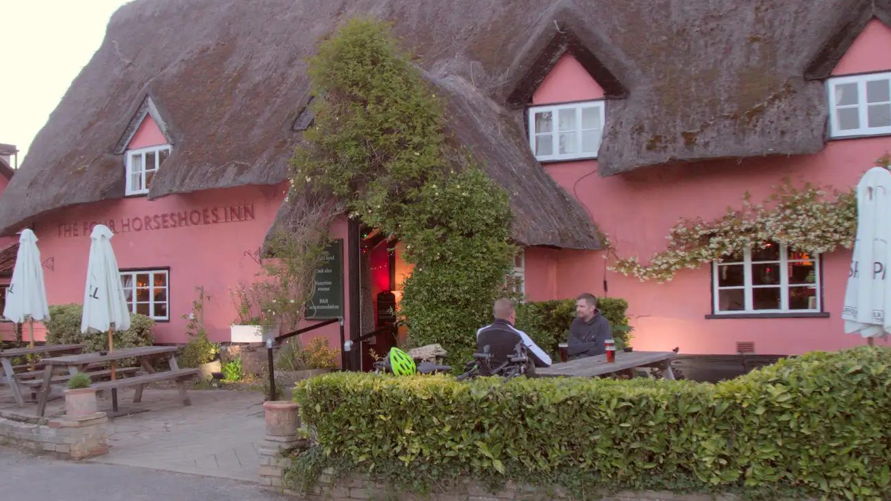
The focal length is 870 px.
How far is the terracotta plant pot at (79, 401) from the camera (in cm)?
868.0
